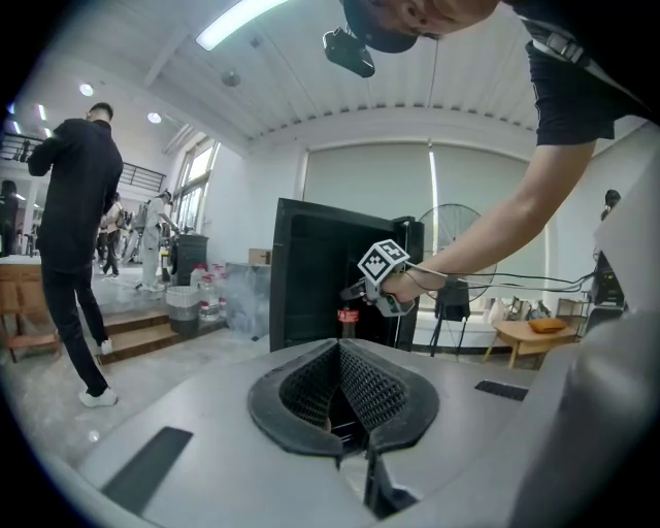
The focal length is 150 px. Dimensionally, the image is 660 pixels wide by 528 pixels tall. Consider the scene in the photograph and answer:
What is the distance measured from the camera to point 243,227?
214.9 centimetres

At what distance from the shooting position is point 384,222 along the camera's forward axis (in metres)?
0.435

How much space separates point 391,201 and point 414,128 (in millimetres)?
1094

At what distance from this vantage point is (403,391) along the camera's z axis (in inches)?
2.12

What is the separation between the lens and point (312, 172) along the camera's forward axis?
197.6 cm

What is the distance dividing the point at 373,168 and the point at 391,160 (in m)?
0.252

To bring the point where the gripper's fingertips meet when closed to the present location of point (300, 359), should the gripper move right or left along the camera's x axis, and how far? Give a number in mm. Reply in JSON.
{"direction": "left", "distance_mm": 26}

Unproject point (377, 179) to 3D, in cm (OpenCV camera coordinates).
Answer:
(56.8, -103.6, 175.3)

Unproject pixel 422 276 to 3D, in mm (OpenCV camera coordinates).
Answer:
(197, 30, 312)

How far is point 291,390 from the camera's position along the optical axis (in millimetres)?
63

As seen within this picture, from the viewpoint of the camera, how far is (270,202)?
2.019 m

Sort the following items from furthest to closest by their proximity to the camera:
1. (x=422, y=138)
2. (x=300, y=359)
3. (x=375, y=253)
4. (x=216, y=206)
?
1. (x=216, y=206)
2. (x=422, y=138)
3. (x=375, y=253)
4. (x=300, y=359)

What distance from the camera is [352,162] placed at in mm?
1822

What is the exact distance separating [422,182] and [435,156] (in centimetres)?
42.2

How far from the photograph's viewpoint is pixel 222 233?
7.420 ft

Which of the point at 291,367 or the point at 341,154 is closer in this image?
the point at 291,367

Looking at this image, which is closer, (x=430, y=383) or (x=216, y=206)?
(x=430, y=383)

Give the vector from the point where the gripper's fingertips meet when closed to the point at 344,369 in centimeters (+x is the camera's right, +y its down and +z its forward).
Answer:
(0.1, 1.8, -1.8)

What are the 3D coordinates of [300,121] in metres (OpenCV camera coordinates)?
(-0.452, -2.050, 1.754)

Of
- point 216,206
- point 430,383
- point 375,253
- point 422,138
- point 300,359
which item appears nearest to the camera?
point 430,383

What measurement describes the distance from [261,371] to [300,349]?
30 mm

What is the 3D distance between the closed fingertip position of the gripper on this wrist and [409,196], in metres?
1.999

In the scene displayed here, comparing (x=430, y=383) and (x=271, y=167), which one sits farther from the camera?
(x=271, y=167)

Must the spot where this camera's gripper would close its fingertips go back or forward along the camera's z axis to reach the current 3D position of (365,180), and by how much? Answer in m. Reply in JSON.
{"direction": "forward", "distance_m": 1.688}

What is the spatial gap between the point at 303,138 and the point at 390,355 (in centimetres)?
256.3

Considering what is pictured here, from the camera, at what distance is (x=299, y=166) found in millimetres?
1902

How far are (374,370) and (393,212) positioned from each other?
1930 mm
